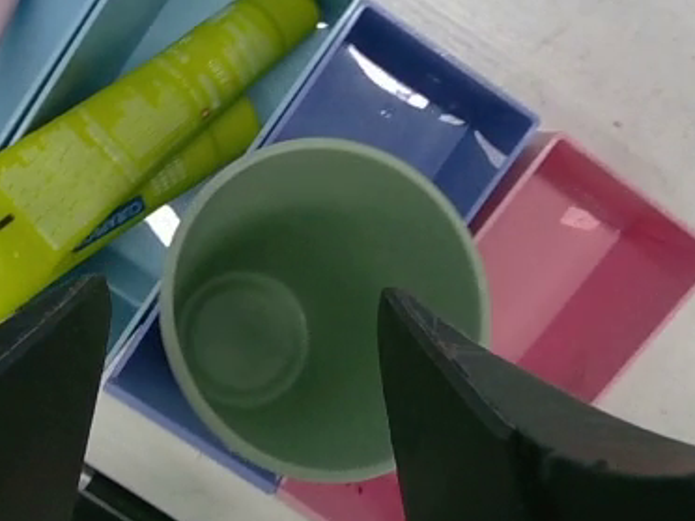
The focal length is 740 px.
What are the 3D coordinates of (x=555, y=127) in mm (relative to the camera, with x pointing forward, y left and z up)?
(328, -90, 58)

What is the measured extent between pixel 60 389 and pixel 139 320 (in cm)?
14.4

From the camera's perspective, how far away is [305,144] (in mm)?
189

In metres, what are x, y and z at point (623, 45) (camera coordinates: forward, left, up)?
(0.323, -0.117, 0.092)

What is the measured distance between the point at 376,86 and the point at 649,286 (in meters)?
0.13

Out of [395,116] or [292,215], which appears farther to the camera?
[395,116]

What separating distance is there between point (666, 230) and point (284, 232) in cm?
13.9

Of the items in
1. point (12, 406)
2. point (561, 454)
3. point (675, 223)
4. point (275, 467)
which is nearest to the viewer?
point (561, 454)

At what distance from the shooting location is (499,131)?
0.28 meters

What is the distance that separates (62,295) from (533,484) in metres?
0.09

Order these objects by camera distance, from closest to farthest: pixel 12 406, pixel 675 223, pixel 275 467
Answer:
pixel 12 406 < pixel 275 467 < pixel 675 223

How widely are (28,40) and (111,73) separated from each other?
4.8 cm

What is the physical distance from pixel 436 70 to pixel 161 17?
0.390 feet

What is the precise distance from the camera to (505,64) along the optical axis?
322 millimetres

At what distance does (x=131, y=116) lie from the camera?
245 mm

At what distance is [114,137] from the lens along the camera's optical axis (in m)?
0.24

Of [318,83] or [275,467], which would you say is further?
[318,83]

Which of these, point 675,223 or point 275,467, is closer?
point 275,467

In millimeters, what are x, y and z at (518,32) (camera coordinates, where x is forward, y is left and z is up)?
(319, -73, 98)

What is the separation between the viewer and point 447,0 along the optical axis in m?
0.31

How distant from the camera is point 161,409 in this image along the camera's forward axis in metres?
0.26

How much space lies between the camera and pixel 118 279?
12.28 inches

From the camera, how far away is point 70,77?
9.82 inches
